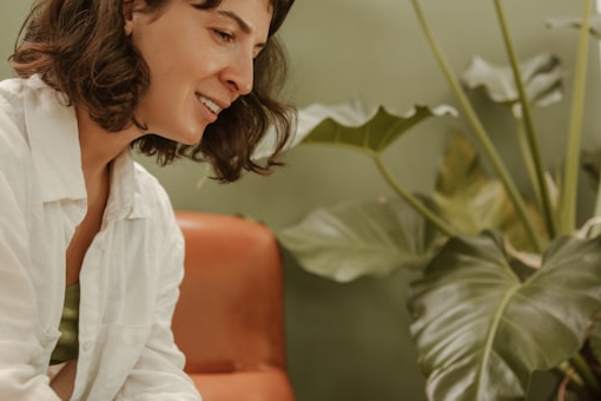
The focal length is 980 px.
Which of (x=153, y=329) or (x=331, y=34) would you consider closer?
(x=153, y=329)

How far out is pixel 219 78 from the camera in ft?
4.18

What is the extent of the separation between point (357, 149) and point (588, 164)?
2.29 feet

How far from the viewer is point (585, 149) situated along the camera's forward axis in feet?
8.36

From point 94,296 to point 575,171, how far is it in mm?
1270

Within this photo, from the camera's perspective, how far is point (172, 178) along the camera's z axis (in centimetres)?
215

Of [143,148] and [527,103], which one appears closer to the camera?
[143,148]

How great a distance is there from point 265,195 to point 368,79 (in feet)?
1.34

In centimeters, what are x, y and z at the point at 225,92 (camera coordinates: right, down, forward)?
(-10, -14, 129)

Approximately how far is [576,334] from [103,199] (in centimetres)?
76

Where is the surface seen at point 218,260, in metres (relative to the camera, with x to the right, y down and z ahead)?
(-0.16, 0.11, 1.85)

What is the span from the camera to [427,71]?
2476 mm

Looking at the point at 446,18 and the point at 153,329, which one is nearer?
the point at 153,329

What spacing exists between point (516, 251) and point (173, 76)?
1.05 metres

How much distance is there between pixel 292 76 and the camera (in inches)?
91.0

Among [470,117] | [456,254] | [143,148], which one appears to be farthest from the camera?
[470,117]

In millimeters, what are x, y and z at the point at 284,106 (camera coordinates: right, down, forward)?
(-26, -149, 1570)

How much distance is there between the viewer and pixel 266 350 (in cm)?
189

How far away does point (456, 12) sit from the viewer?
2.52 meters

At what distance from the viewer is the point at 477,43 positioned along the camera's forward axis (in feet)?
8.34

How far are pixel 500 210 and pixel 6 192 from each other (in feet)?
5.13

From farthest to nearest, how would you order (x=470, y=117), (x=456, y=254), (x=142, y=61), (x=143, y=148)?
1. (x=470, y=117)
2. (x=456, y=254)
3. (x=143, y=148)
4. (x=142, y=61)

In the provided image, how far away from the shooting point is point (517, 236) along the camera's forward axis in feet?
7.67
